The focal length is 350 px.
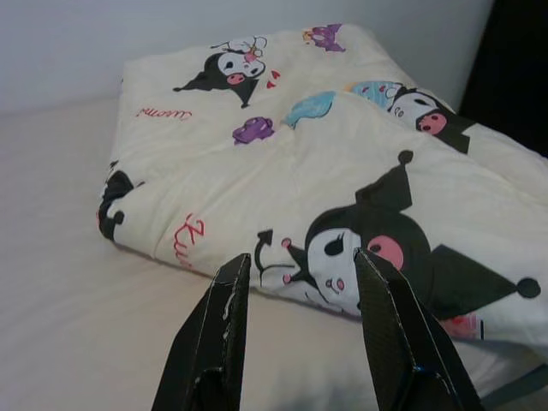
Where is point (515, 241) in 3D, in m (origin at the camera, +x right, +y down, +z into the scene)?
(0.220, 0.033, 0.319)

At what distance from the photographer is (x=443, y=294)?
1.055 feet

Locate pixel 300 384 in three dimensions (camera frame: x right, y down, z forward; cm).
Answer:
(2.5, 18.0, 34.9)

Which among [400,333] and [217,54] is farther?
[217,54]

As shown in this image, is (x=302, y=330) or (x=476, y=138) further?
(x=476, y=138)

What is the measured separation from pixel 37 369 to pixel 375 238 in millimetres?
417

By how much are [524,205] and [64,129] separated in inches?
35.03

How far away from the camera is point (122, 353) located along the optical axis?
0.404 meters

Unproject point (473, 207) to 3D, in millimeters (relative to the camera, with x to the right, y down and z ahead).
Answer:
(197, 3, 347)

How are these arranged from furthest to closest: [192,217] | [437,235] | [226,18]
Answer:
1. [226,18]
2. [192,217]
3. [437,235]

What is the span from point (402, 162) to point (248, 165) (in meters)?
0.189

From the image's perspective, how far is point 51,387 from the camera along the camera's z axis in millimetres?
391

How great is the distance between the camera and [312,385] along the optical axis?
0.347 metres

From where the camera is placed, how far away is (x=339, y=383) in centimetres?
34.4

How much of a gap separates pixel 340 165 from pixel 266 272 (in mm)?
163

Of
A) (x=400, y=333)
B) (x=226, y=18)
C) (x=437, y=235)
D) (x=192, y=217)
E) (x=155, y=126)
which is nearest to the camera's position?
(x=400, y=333)

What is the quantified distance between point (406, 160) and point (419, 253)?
4.86 inches

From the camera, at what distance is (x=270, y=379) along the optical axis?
0.355m

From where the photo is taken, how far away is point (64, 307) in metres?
0.465

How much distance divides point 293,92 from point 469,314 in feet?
1.733

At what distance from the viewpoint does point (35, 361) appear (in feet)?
1.371

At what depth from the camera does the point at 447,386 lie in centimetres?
6.3

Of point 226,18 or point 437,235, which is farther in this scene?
point 226,18
